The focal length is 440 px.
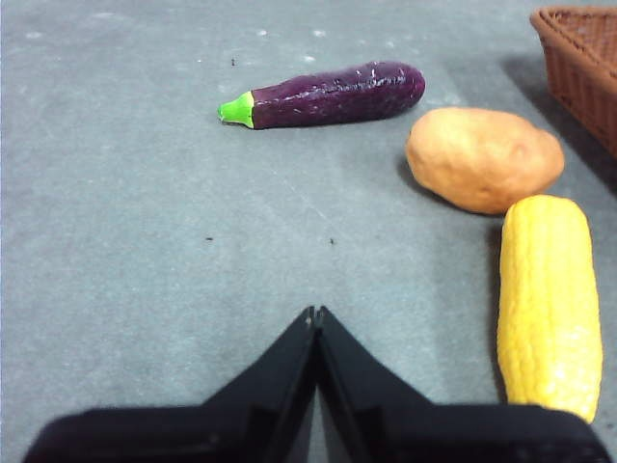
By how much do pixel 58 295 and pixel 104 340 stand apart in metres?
0.041

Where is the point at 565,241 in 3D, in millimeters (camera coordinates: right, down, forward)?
(121, 5, 214)

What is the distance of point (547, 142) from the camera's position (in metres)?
0.257

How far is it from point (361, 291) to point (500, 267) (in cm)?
7.5

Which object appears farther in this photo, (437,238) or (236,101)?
(236,101)

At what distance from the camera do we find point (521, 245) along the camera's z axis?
0.223 meters

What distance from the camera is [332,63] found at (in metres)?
0.449

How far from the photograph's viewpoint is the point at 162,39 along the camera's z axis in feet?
1.543

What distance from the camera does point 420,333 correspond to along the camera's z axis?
0.220 metres

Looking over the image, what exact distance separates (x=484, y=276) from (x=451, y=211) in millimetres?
56

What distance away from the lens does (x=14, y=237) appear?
255mm

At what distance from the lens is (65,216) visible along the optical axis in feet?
0.880

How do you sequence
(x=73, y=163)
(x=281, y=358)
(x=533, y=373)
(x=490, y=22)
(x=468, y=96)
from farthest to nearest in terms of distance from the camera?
(x=490, y=22)
(x=468, y=96)
(x=73, y=163)
(x=533, y=373)
(x=281, y=358)

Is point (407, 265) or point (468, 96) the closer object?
point (407, 265)

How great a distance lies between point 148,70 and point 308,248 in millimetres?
273

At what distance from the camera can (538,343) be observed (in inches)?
7.12

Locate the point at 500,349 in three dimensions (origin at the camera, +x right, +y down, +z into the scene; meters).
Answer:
(0.084, 0.053, 0.200)
